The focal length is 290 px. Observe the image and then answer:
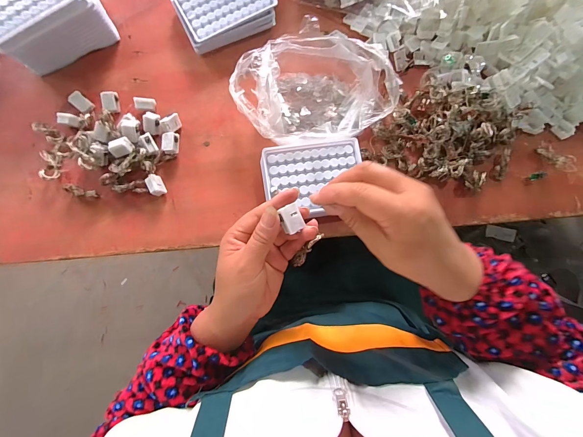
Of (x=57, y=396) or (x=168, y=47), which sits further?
(x=57, y=396)

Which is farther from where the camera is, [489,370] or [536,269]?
[536,269]

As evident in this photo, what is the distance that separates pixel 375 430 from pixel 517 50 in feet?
1.75

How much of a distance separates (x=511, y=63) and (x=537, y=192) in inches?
7.73

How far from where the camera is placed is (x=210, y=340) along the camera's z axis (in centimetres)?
28.5

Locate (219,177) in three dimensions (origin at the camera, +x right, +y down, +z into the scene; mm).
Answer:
(-102, -58, 411)

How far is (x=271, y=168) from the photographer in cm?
38.4

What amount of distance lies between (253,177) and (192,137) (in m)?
0.10

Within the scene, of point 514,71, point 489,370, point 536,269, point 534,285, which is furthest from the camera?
point 536,269

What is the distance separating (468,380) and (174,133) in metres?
0.44

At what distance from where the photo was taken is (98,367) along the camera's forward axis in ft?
2.72

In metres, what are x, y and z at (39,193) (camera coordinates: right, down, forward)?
(-0.340, -0.033, 0.393)

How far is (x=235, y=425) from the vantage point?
234 millimetres

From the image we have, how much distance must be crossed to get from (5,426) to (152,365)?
89.9 cm

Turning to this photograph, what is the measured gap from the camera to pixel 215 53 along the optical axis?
44.4 centimetres

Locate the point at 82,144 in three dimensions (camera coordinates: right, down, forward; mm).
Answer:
(-272, -96, 377)

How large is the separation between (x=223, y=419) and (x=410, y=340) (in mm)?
199

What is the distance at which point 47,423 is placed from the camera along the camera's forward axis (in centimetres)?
78.8

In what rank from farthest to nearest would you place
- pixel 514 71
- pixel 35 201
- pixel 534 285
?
pixel 514 71, pixel 35 201, pixel 534 285

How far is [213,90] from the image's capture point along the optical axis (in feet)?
1.43

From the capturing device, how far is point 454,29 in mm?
435

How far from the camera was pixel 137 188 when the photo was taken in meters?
0.39

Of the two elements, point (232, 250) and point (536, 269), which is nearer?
point (232, 250)
